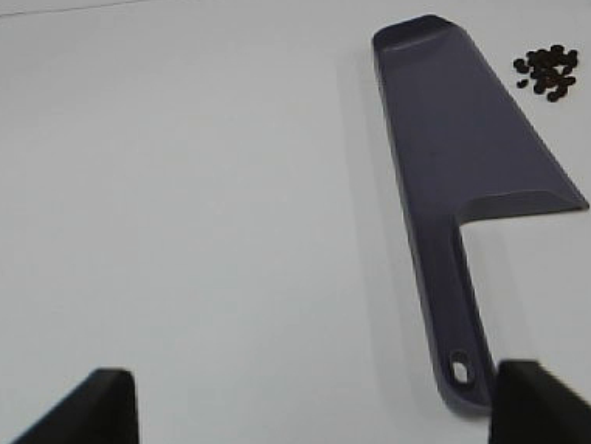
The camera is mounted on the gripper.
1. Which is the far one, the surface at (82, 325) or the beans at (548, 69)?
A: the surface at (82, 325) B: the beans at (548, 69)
B
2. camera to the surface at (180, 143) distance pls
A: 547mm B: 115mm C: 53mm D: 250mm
A
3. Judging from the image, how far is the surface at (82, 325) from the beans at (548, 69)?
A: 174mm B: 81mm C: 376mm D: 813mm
C
